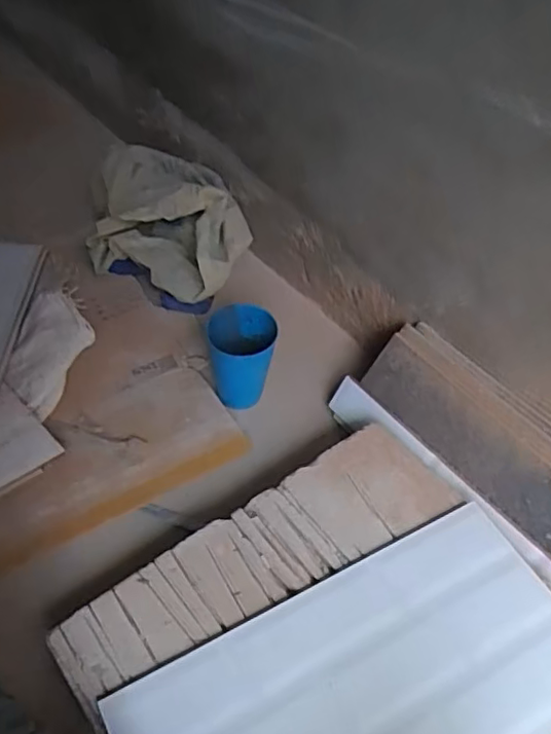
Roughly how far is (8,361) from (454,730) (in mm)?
615

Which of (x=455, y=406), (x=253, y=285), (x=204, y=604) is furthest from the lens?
(x=253, y=285)

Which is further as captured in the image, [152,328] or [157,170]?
[157,170]

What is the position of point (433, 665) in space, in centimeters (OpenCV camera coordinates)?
(13.4, 25.5, 51.9)

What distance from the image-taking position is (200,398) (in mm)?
765

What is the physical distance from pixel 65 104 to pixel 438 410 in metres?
0.93

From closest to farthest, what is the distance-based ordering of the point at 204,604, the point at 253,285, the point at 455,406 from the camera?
1. the point at 204,604
2. the point at 455,406
3. the point at 253,285

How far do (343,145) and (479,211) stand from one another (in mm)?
181

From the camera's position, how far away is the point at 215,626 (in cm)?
53.4

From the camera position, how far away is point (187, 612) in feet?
1.77

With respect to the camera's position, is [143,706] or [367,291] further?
[367,291]

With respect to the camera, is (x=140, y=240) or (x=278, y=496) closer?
(x=278, y=496)

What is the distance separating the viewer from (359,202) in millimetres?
746

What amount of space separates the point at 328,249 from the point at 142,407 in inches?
12.49

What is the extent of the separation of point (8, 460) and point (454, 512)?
0.47 meters

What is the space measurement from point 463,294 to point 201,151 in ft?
1.56

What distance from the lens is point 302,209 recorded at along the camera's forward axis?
828mm

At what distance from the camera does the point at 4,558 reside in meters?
0.63

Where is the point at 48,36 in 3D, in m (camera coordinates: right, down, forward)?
(-0.436, -0.629, 1.227)

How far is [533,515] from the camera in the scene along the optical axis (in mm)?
633

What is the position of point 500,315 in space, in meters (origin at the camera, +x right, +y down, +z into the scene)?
(0.233, -0.052, 0.661)

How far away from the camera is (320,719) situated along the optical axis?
0.48m

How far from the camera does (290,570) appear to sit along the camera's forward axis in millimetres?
574
